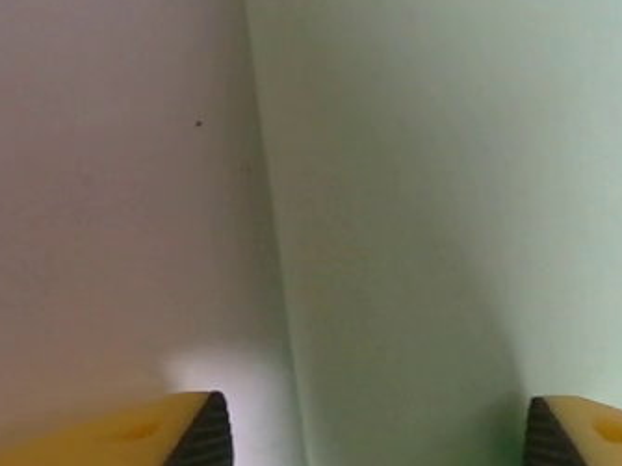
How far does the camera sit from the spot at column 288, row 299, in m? 0.104
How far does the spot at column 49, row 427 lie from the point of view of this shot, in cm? 9.4
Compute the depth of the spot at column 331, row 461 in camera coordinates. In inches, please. 4.3
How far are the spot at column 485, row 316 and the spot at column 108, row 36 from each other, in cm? 6.2
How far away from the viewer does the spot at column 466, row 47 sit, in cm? 9.4
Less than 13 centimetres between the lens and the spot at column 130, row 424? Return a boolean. true
